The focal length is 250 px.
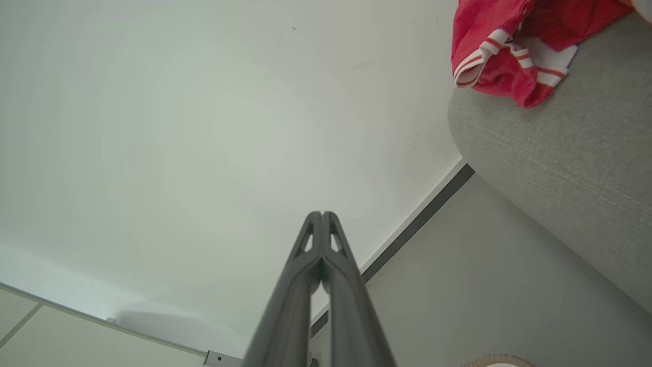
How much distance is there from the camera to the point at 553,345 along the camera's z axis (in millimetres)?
385

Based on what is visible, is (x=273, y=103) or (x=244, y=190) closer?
(x=273, y=103)

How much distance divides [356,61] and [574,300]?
602mm

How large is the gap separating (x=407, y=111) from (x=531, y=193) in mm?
410

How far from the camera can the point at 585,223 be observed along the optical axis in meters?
0.190

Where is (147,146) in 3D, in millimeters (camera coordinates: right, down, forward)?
(-447, -144, 614)

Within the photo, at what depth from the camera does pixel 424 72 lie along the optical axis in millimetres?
554

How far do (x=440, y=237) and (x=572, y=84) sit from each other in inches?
22.00

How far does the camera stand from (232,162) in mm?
648

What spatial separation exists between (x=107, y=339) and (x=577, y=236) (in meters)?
1.087

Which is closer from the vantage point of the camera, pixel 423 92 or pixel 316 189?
pixel 423 92

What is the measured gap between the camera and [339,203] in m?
0.723

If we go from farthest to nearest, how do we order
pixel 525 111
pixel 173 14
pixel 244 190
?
pixel 244 190, pixel 173 14, pixel 525 111

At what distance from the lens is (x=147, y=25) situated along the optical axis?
19.14 inches

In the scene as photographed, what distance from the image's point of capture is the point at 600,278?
37.0 cm

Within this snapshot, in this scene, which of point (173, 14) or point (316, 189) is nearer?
point (173, 14)

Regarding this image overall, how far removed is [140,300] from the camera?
0.905 metres

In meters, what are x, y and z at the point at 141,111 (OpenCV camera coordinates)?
(-0.433, -0.217, 0.570)

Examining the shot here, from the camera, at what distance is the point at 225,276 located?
2.799ft

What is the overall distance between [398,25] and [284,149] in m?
0.368

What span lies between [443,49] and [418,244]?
1.697 ft

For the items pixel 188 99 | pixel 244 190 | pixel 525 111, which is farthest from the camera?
pixel 244 190

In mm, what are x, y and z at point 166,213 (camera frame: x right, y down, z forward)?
(-465, 30, 717)
